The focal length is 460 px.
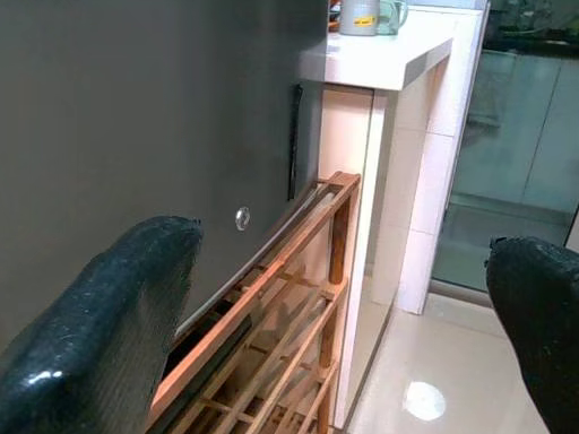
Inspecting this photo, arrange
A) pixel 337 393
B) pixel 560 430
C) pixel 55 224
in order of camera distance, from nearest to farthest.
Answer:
1. pixel 560 430
2. pixel 55 224
3. pixel 337 393

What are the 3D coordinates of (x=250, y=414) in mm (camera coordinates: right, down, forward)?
(-45, 226, 530)

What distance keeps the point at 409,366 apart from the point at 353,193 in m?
0.64

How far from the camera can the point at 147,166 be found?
0.27 m

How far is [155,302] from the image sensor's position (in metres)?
0.08

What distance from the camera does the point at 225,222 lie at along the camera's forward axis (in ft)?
1.23

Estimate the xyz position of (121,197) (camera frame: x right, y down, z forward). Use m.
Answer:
(-0.094, -0.011, 0.258)

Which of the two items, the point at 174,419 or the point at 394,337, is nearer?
the point at 174,419

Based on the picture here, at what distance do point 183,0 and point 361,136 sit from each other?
40.0 centimetres

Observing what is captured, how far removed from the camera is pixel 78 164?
0.23 meters

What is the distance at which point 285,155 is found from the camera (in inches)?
18.01

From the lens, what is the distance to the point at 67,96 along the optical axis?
213 mm

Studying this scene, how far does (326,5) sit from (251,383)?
44.0 cm

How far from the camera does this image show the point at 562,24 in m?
1.04

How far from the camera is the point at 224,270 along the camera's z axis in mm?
390

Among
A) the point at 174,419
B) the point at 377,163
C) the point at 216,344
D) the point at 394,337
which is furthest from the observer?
the point at 394,337

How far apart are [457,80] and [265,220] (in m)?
0.77

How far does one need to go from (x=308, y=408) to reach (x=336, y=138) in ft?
1.51

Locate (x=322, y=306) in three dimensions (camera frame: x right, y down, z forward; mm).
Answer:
(53, 143, 734)

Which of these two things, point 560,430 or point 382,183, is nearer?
point 560,430

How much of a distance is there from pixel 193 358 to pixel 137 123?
17.9 centimetres

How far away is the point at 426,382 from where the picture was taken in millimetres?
1081
